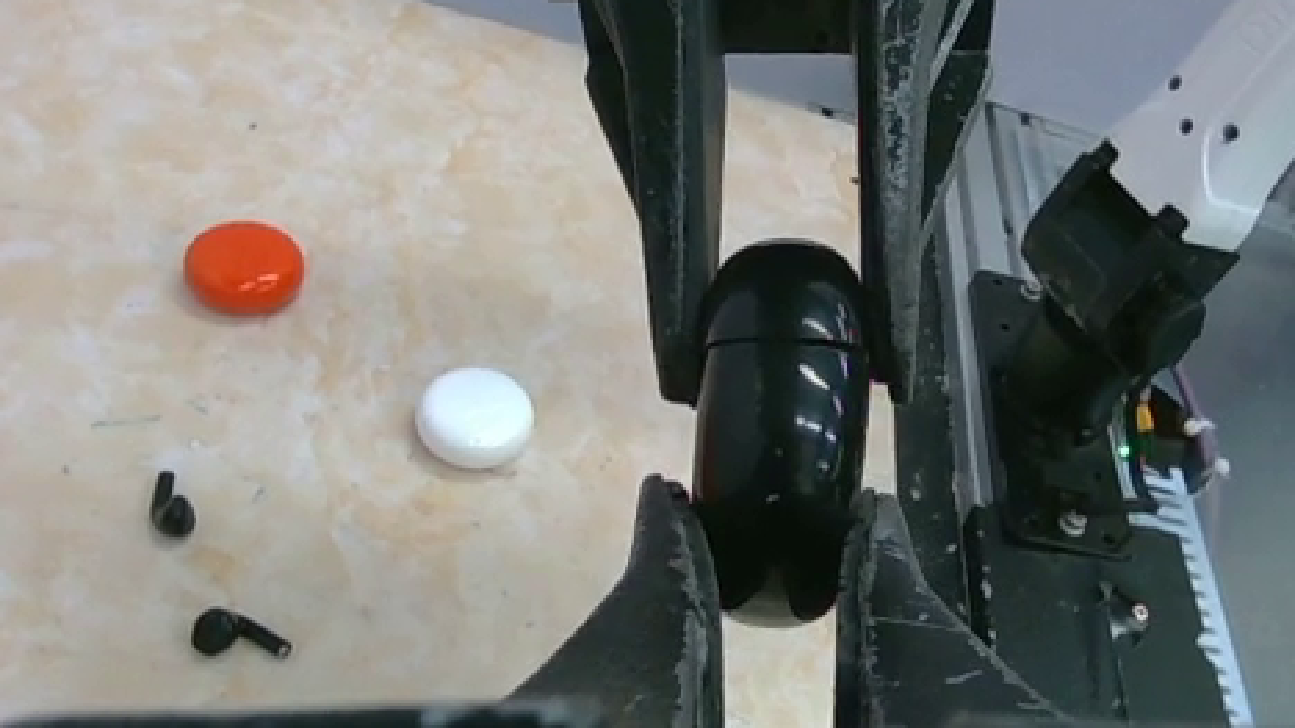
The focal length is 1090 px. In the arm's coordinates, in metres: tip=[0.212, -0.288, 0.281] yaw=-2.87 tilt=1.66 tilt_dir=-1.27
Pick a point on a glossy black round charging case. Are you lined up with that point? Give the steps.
Glossy black round charging case: pixel (787, 413)
Spot straight below the gripper: (790, 514)
Offset right in the picture ~ -0.007 m
Offset up in the picture ~ -0.010 m, ignoring height (the point only appears above the landing spot because of the viewpoint)
Picture right, in the arm's axes = (cos(yaw), sin(yaw)) = (cos(-2.87), sin(-2.87)) = (-0.963, -0.268)
Picture up, in the arm's axes = (-sin(yaw), cos(yaw)) = (0.268, -0.963)
Move = offset right * picture right + offset up * picture up = -0.007 * (-0.963, -0.268) + (-0.010) * (0.268, -0.963) = (0.004, 0.012) m
New position = tip + move = (0.212, -0.288) + (0.004, 0.012) = (0.216, -0.276) m
Distance to move = sqrt(0.004**2 + 0.012**2) = 0.013 m
Lined up (within 0.02 m)? 0.013 < 0.02, so yes
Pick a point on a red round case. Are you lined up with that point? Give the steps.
Red round case: pixel (247, 267)
Spot straight below the gripper: (790, 514)
Offset right in the picture ~ -0.197 m
Offset up in the picture ~ 0.277 m
Picture right, in the arm's axes = (cos(yaw), sin(yaw)) = (cos(-2.87), sin(-2.87)) = (-0.963, -0.268)
Picture up, in the arm's axes = (-sin(yaw), cos(yaw)) = (0.268, -0.963)
Move = offset right * picture right + offset up * picture up = -0.197 * (-0.963, -0.268) + 0.277 * (0.268, -0.963) = (0.264, -0.214) m
New position = tip + move = (0.212, -0.288) + (0.264, -0.214) = (0.476, -0.502) m
Distance to move = sqrt(0.264**2 + (-0.214)**2) = 0.340 m
Lined up (within 0.02 m)? 0.340 >= 0.02, so no
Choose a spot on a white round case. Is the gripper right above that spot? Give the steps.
White round case: pixel (477, 419)
Spot straight below the gripper: (790, 514)
Offset right in the picture ~ -0.083 m
Offset up in the picture ~ 0.218 m
Picture right, in the arm's axes = (cos(yaw), sin(yaw)) = (cos(-2.87), sin(-2.87)) = (-0.963, -0.268)
Picture up, in the arm's axes = (-sin(yaw), cos(yaw)) = (0.268, -0.963)
Move = offset right * picture right + offset up * picture up = -0.083 * (-0.963, -0.268) + 0.218 * (0.268, -0.963) = (0.138, -0.188) m
New position = tip + move = (0.212, -0.288) + (0.138, -0.188) = (0.350, -0.476) m
Distance to move = sqrt(0.138**2 + (-0.188)**2) = 0.233 m
Lined up (within 0.02 m)? 0.233 >= 0.02, so no
